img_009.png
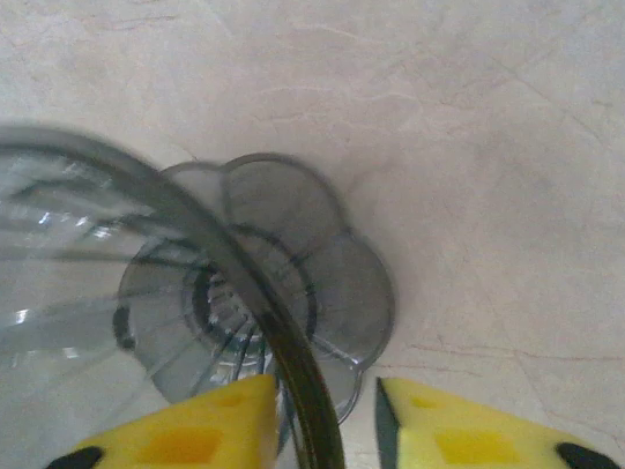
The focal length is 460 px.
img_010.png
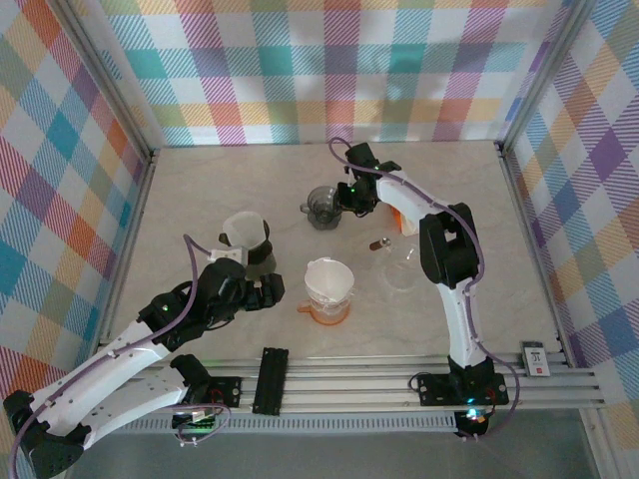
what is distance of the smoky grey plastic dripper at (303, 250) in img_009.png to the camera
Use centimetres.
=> 14.5 cm
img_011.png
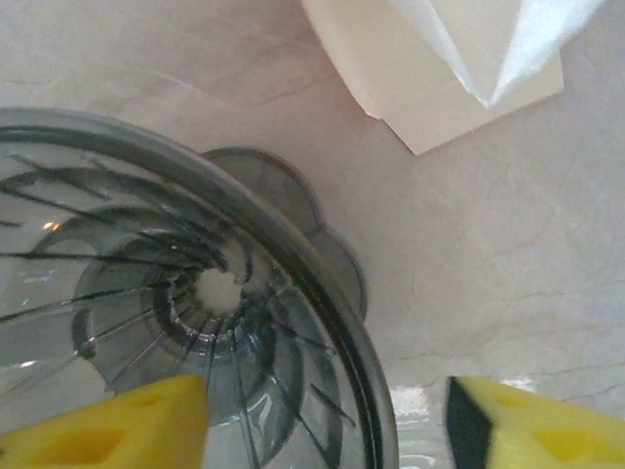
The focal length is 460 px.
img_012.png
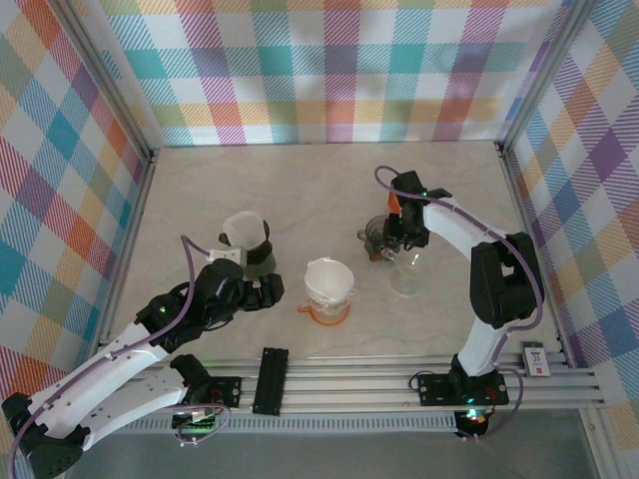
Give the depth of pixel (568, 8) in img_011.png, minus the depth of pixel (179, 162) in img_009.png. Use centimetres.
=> -4.4 cm
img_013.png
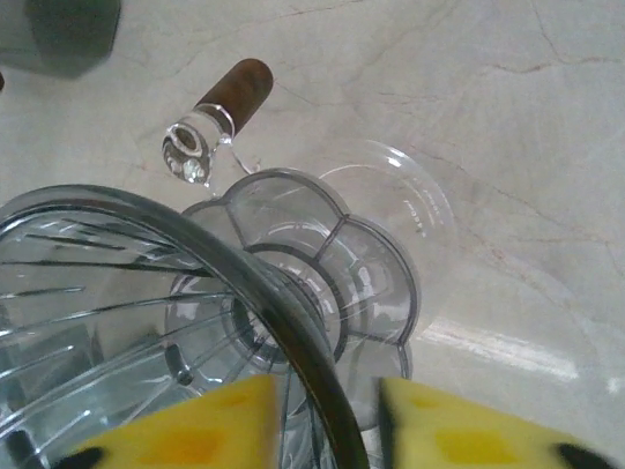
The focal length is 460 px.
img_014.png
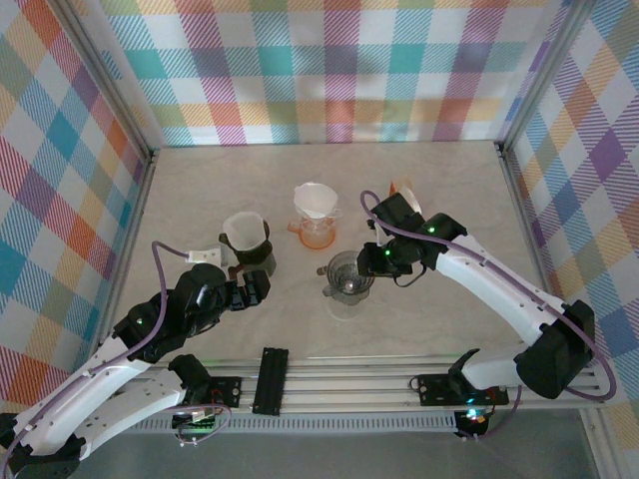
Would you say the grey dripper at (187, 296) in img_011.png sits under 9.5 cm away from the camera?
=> No
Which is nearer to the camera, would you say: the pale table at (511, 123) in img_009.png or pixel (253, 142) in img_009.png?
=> The pale table at (511, 123) in img_009.png
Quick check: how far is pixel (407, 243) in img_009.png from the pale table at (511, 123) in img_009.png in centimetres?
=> 4.3 cm
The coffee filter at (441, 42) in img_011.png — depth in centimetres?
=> 12.4 cm
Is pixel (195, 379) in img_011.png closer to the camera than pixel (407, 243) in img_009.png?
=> Yes
